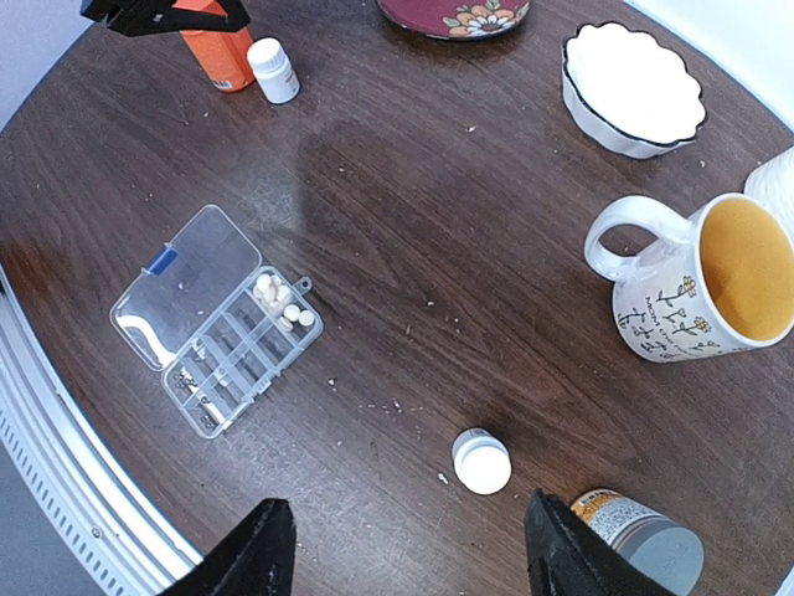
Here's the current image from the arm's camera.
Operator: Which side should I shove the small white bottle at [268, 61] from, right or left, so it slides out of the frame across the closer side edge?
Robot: Right.
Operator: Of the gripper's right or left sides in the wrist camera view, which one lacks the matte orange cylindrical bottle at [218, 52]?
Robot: Right.
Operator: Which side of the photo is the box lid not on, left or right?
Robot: Right.
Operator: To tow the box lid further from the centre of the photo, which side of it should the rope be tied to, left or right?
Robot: Left.
